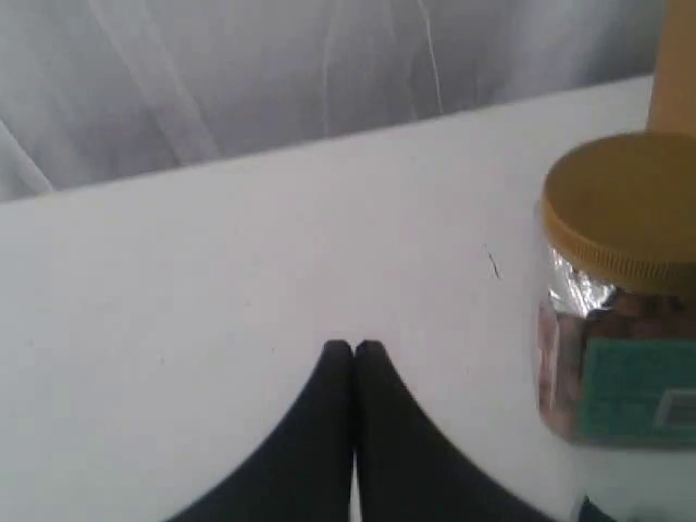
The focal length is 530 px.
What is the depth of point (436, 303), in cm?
40.3
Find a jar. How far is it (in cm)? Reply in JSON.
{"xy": [614, 350], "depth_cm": 23.1}
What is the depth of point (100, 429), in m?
0.377
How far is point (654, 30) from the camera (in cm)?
61.5
